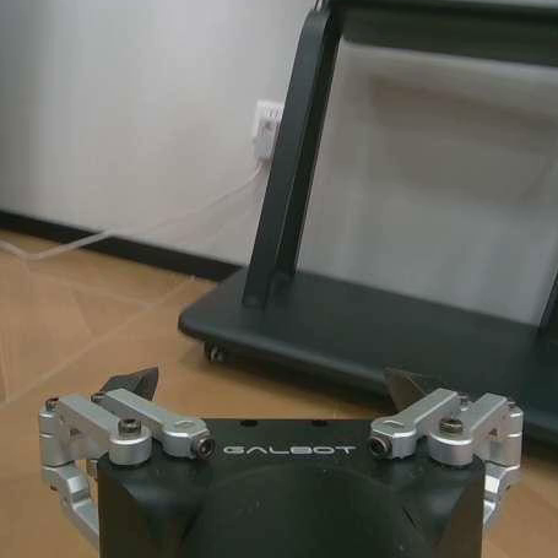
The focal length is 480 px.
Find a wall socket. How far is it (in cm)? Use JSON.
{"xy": [267, 110], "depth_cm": 106.2}
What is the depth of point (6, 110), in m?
1.244
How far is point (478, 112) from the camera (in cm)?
95.8
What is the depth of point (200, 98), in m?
1.102
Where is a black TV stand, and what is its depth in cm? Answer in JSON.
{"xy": [343, 331], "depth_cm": 78.1}
